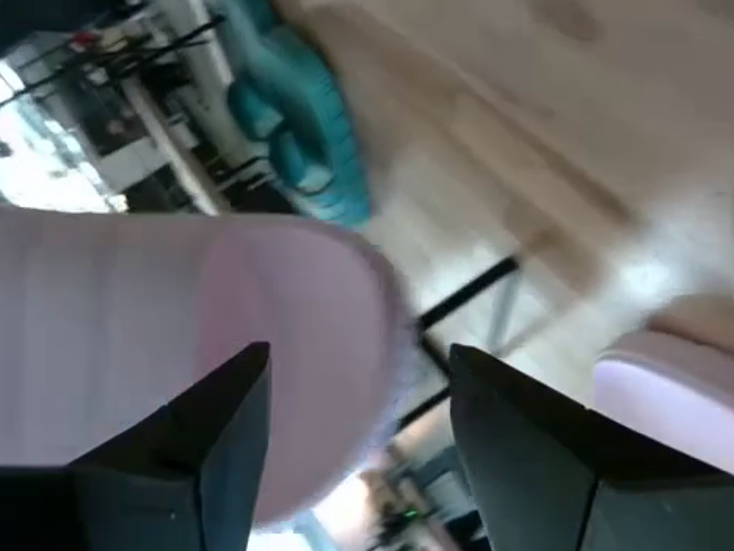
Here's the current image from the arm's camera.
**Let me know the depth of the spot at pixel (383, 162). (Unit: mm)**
roughly 450 millimetres

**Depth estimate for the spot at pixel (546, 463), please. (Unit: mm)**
roughly 72 millimetres

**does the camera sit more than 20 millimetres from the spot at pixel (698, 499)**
yes

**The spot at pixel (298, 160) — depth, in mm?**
roughly 567 millimetres

